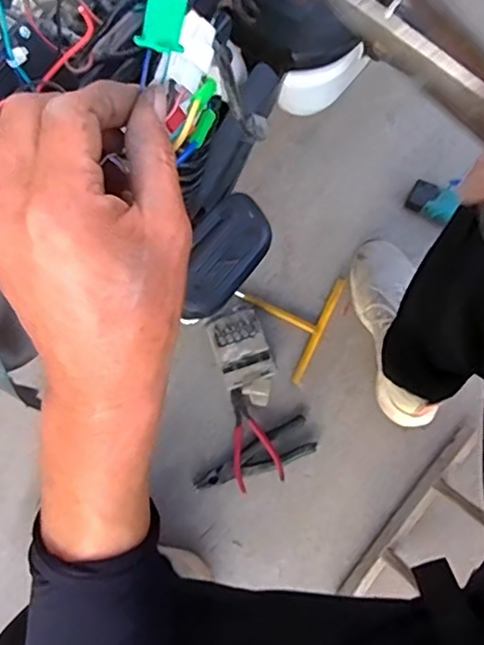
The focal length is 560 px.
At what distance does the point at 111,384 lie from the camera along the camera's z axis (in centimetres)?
23.1

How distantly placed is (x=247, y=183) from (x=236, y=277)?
29.9cm

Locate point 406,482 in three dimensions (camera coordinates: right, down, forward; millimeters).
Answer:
(242, 235, 840)

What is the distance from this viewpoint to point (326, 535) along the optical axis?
823 mm

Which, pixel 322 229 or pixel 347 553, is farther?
pixel 322 229

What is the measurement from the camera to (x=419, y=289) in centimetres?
56.9

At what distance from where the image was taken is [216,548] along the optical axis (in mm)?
816

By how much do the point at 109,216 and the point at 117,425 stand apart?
0.288 feet

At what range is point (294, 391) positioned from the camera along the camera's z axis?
85.2cm

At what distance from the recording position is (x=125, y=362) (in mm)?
227

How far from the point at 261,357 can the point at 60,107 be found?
0.656 metres

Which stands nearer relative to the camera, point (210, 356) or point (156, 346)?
point (156, 346)

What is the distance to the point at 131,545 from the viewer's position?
24.9 centimetres

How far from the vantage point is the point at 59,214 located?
191 millimetres

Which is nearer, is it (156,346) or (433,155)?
(156,346)

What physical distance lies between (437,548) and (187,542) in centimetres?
34.6

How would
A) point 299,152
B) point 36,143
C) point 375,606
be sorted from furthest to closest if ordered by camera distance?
point 299,152, point 375,606, point 36,143

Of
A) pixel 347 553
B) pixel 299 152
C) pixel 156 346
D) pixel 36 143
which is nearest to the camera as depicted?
pixel 36 143

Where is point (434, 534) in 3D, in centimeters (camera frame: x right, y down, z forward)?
(26.5, 29.2, 79.0)

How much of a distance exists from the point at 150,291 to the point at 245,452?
64.2 centimetres

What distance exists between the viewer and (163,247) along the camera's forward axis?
0.738 ft

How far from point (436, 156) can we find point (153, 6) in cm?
78.9

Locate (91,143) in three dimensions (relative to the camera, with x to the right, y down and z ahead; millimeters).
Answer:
(-56, -66, 204)
